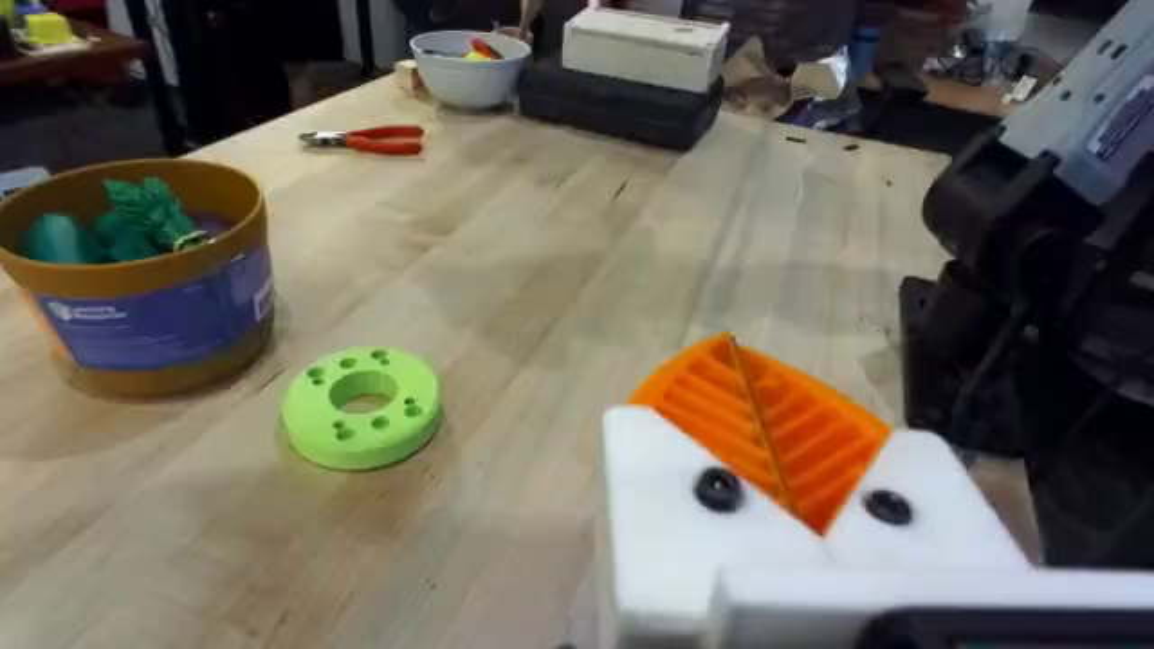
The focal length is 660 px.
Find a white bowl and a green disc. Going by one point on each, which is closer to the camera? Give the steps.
White bowl: at (471, 83), depth ≈ 80.3 cm
Green disc: at (347, 440), depth ≈ 35.7 cm
Comparison: 35.7 < 80.3
Closer: green disc
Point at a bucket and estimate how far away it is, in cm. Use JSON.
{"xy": [154, 323], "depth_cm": 35.4}
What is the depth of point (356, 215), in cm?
59.7
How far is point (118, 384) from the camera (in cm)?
37.8
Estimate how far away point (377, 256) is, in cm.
54.1
